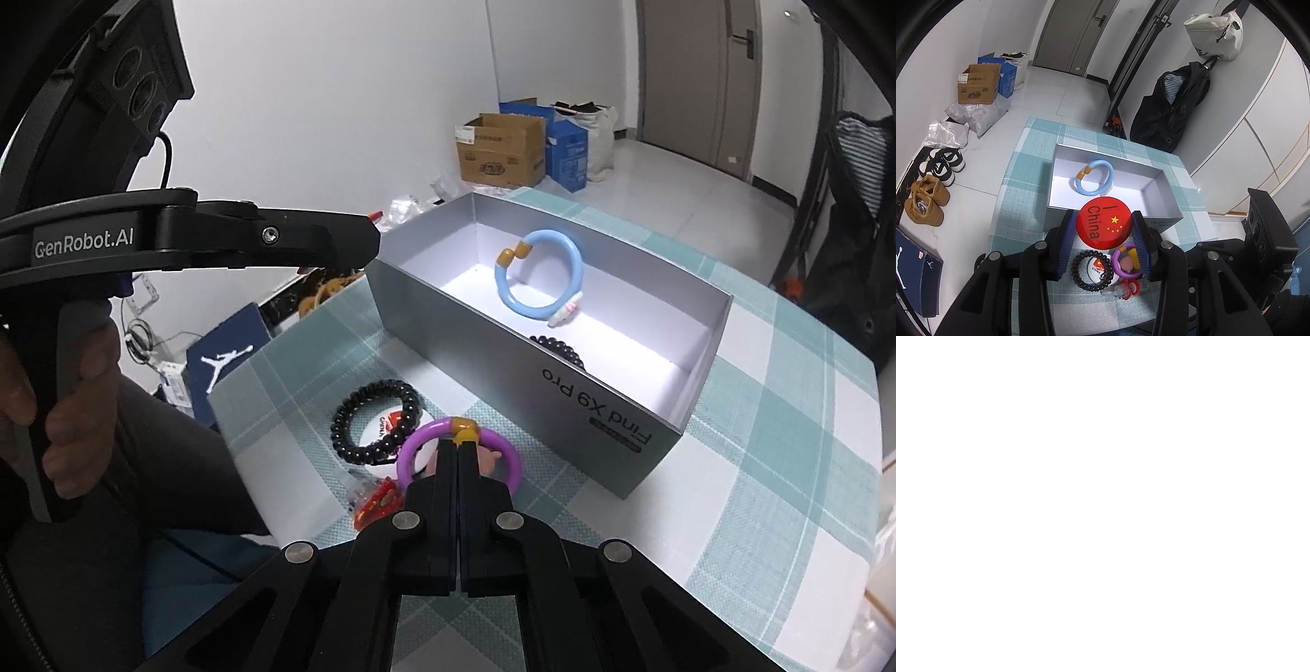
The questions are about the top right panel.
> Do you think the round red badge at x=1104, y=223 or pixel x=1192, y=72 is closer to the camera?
the round red badge at x=1104, y=223
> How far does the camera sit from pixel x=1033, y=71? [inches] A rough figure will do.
66 in
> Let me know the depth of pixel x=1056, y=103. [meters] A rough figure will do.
1.27 m
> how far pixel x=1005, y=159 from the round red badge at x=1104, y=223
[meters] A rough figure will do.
0.80 m
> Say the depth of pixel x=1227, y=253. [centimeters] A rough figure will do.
13 cm
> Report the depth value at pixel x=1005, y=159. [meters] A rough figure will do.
0.72 m
